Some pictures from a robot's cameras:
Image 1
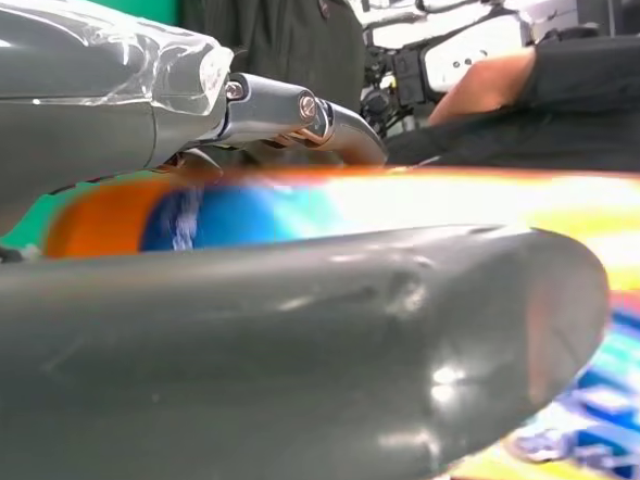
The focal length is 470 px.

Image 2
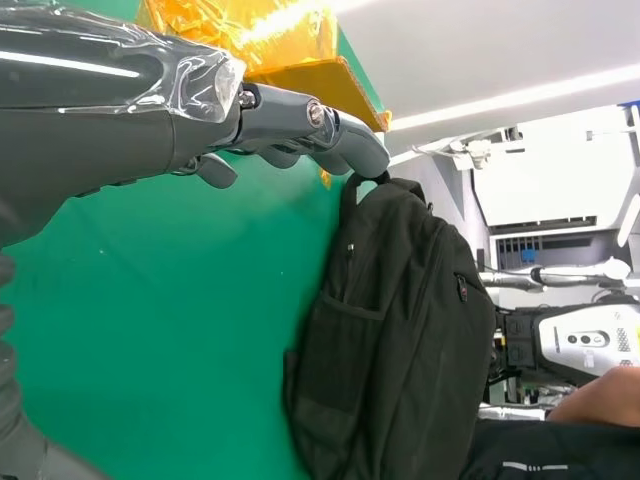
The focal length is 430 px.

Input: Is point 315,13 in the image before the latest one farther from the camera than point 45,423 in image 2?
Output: Yes
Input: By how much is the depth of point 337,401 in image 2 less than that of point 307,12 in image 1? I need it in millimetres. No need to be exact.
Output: 76 mm
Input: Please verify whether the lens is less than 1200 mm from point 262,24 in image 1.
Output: Yes
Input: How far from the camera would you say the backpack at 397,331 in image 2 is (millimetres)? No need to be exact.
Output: 508 mm
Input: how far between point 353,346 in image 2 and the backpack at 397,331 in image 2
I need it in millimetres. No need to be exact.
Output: 54 mm
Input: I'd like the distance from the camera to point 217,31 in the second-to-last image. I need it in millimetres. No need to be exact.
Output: 551 mm
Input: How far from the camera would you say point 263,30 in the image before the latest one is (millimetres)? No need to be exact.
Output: 540 mm
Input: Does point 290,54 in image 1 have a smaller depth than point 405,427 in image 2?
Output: No
